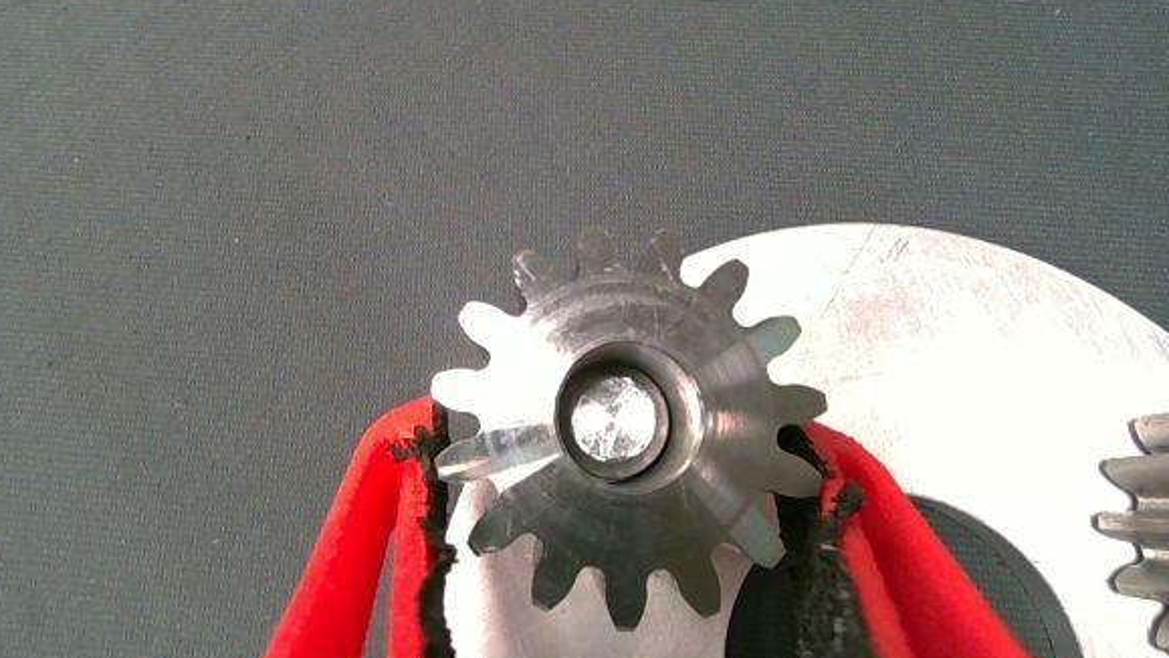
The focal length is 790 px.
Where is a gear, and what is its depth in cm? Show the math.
Position in the image: (628, 406)
Edges: (621, 628), (633, 265)
Size in the image = √((633 - 621)² + (628 - 265)²) = 363 px
Real size ≈ 3.7 cm
Distance from the camera = focal length · real size / size in the image = 790 · 3.7 / 363 = 8.1 cm
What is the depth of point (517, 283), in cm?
8.5
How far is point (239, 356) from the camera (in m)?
0.131
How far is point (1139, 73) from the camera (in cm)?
14.6
